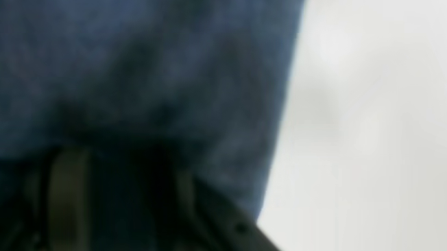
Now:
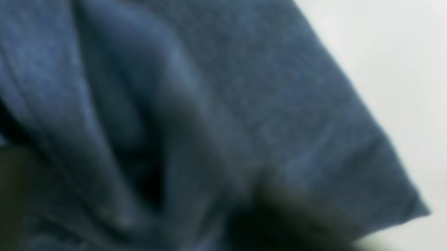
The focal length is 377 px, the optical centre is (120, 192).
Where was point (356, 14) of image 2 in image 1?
out of view
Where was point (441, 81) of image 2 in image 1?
out of view
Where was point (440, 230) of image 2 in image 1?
out of view
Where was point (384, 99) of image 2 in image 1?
out of view
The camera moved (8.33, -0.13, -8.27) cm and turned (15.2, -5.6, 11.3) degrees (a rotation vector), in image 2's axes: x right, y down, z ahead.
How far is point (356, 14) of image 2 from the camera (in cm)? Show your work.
Same point in image 1: out of view, so can't triangulate
Estimated depth ≈ 19.3 cm
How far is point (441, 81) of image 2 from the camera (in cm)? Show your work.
Same point in image 1: out of view, so can't triangulate
Estimated depth ≈ 18.8 cm
